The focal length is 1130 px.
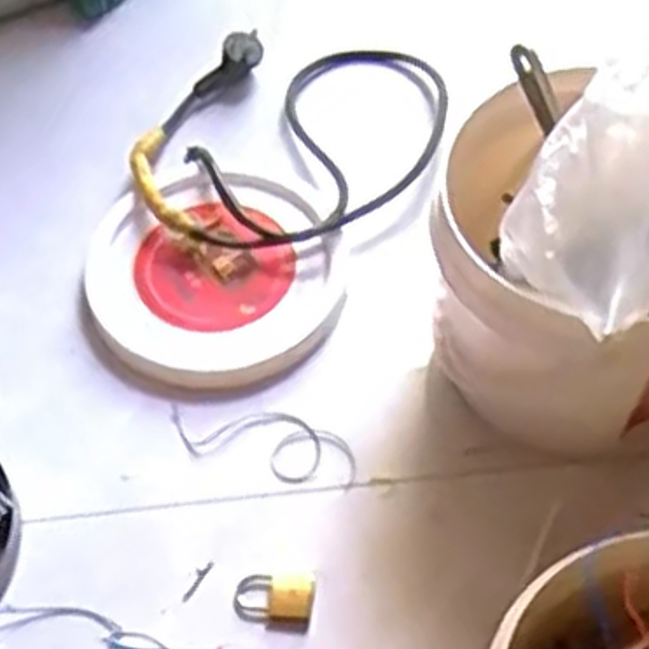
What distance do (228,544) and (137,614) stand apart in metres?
0.087

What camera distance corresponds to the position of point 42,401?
93.0cm

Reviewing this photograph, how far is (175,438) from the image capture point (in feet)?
3.029

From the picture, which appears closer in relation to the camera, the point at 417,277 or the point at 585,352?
the point at 585,352

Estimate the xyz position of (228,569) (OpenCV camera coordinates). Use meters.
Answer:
(-0.074, 0.187, 0.847)

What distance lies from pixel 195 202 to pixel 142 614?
0.389m

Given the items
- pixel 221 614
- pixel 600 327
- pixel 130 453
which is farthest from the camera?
pixel 130 453

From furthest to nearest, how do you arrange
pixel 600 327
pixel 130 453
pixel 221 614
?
pixel 130 453 > pixel 221 614 > pixel 600 327

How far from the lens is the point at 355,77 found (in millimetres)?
1138

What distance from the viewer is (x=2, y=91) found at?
1159mm

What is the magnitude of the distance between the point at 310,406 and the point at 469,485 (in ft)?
0.481

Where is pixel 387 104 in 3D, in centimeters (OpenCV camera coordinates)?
(6.2, -21.2, 112.6)

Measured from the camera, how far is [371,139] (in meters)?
1.122

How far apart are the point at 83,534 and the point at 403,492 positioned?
254 millimetres

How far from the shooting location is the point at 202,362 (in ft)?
3.107

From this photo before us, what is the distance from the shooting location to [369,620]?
2.675ft

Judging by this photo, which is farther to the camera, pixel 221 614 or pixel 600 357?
pixel 221 614

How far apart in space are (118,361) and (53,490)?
12.4 cm

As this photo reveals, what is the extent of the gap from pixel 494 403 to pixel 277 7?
1086 mm

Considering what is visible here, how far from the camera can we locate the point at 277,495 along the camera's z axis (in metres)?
0.885

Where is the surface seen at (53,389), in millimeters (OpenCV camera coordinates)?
(-225, 54, 936)

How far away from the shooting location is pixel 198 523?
877mm

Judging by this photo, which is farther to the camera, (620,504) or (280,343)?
(280,343)
